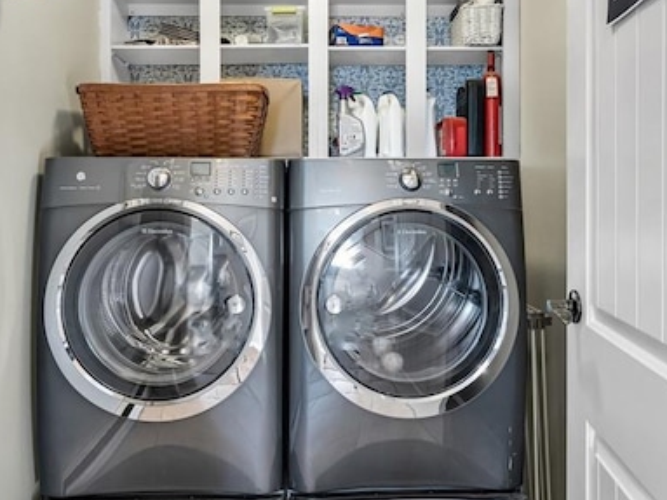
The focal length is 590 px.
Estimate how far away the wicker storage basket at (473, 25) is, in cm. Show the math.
Edges: (450, 25), (502, 25)
Physical size ≈ 20.9 cm
Size in the image = 502 − 450 = 52 px
Depth = focal length × physical size ÷ size in the image = 590 × 20.9 ÷ 52 = 237.1 cm
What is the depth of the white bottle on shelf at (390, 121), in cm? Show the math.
Edges: (390, 93), (391, 157)
Physical size ≈ 25.9 cm
Size in the image = √((391 − 390)² + (157 − 93)²) = 64 px
Depth = focal length × physical size ÷ size in the image = 590 × 25.9 ÷ 64 = 238.8 cm
